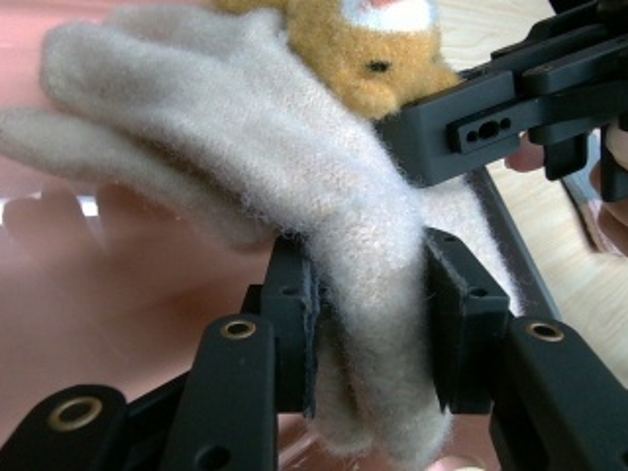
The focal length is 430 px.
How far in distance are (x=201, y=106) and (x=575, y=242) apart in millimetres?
400

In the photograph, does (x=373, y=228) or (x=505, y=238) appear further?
(x=505, y=238)

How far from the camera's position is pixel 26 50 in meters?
0.180

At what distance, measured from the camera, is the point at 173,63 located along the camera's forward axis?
9.1 centimetres

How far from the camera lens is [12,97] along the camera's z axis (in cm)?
17.2

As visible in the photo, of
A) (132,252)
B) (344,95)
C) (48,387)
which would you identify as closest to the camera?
(344,95)

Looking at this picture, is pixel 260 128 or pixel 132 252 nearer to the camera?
pixel 260 128

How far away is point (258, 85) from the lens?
0.346 ft

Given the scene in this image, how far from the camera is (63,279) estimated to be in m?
0.162

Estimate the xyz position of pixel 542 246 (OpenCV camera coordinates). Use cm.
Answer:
(19.3, 0.9, 35.2)

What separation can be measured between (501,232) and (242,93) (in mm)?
120

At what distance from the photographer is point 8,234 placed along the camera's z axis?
0.158 m

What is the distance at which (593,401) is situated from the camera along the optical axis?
0.163 ft

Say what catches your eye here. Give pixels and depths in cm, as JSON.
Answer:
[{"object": "cream glove", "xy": [236, 159], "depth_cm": 8.5}]

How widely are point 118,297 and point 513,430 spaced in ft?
0.498

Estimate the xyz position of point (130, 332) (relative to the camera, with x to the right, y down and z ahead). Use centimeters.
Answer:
(-7.2, 3.8, 16.9)

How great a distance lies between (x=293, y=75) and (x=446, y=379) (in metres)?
0.079

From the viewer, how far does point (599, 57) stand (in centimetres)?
10.7
